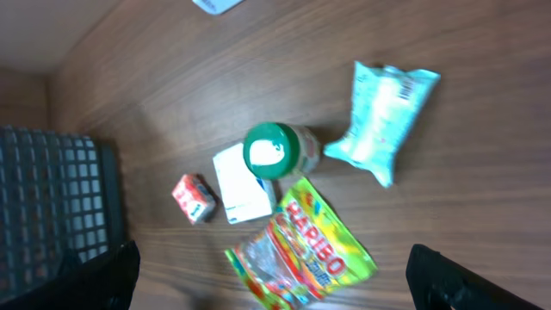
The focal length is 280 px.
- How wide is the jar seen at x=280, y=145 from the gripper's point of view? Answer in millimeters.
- ~59mm
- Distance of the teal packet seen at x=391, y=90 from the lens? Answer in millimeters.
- ~289mm
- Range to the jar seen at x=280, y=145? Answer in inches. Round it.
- ~12in
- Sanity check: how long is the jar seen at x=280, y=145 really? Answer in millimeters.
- ~96mm
